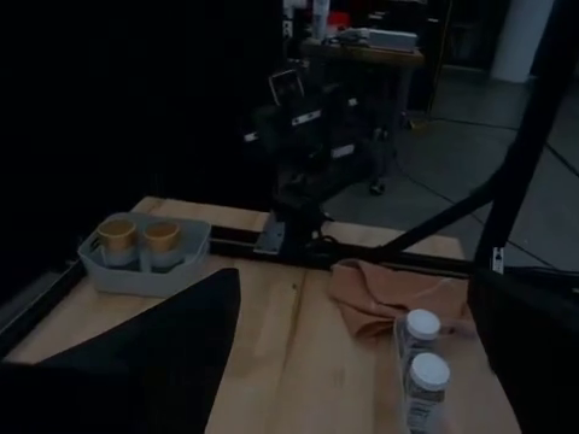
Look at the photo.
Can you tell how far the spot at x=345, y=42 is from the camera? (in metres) 2.461 m
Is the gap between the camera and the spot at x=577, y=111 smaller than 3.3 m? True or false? false
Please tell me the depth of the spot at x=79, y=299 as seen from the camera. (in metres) 0.688 m
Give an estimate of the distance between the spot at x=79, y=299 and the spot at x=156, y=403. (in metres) 0.714 m
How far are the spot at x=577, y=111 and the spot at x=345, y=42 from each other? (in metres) 4.063 m
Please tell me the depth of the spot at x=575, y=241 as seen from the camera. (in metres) 2.368 m
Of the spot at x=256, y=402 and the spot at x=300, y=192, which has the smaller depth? the spot at x=256, y=402
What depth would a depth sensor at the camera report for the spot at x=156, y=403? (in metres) 0.065 m
